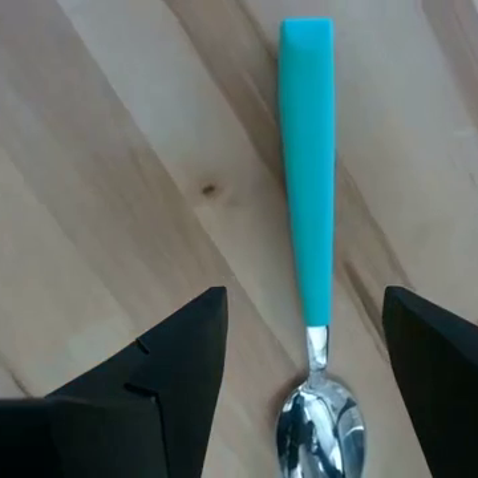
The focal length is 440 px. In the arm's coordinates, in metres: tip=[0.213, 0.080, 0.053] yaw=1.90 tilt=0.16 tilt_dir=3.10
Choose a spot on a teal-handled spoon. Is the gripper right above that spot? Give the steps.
Teal-handled spoon: at (307, 252)
Going straight down, the gripper lands at: (295, 256)
Error right in the picture ~ 0.004 m
Error up in the picture ~ 0.002 m
Picture right, in the arm's axes = (cos(yaw), sin(yaw)) = (cos(1.90), sin(1.90)) = (-0.323, 0.946)
Picture up, in the arm's axes = (-sin(yaw), cos(yaw)) = (-0.946, -0.323)
Move = error right * picture right + error up * picture up = 0.004 * (-0.323, 0.946) + 0.002 * (-0.946, -0.323) = (-0.003, 0.003) m
Target = tip + move = (0.213, 0.080) + (-0.003, 0.003) = (0.210, 0.083) m
Length of the move = sqrt((-0.003)**2 + 0.003**2) = 0.004 m
Lined up (within 0.02 m)? 0.004 < 0.02, so yes
